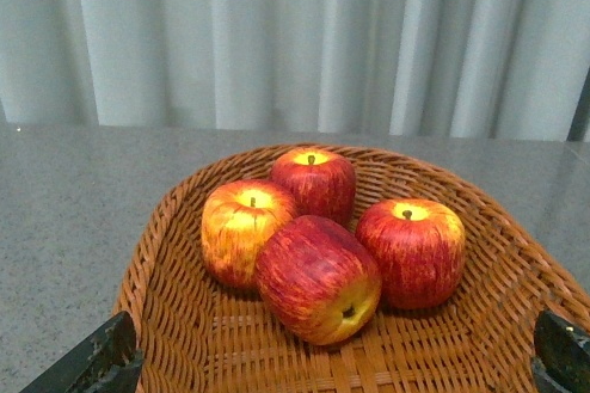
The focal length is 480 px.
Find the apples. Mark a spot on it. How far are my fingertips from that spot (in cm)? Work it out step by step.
Where the fingertips would meet: pixel (326, 319), depth: about 10.2 cm
Apples: pixel (320, 240), depth: about 26.9 cm
Forward = object depth - fingertip depth = 26.9 - 10.2 = 16.7 cm
Right of the fingertips: about 1.1 cm
Down from the fingertips: about -0.9 cm
Straight-line distance = sqrt(forward^2 + right^2 + down^2) = sqrt(16.7^2 + 1.1^2 + (-0.9)^2) = 16.8 cm
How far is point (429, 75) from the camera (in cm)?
63.8
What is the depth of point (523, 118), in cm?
65.8
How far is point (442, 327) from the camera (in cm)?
30.6
